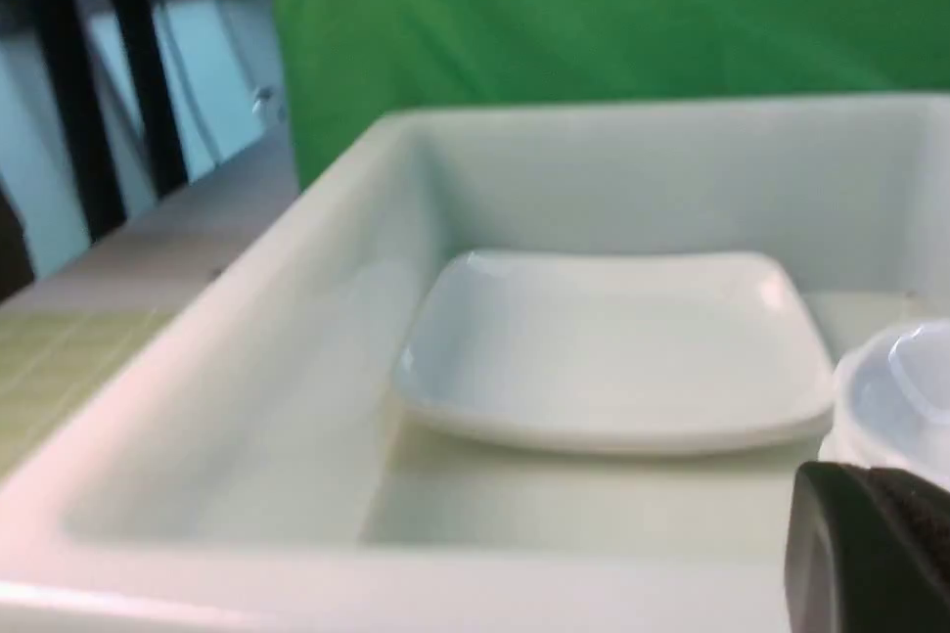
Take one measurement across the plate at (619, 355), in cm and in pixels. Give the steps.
Real size: about 23.4 cm
Edges: (403, 351), (827, 354)
Size in pixels = sqrt((827 - 403)^2 + (354 - 351)^2) = 424 px
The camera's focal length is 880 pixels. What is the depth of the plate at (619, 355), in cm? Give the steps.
Depth = focal length * real size / size in pixels = 880 * 23.4 / 424 = 48.6 cm
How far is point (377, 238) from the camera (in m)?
0.479
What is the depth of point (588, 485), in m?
0.417
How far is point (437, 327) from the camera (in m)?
0.537
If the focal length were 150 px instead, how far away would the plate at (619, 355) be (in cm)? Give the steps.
Depth = focal length * real size / size in pixels = 150 * 23.4 / 424 = 8.3 cm
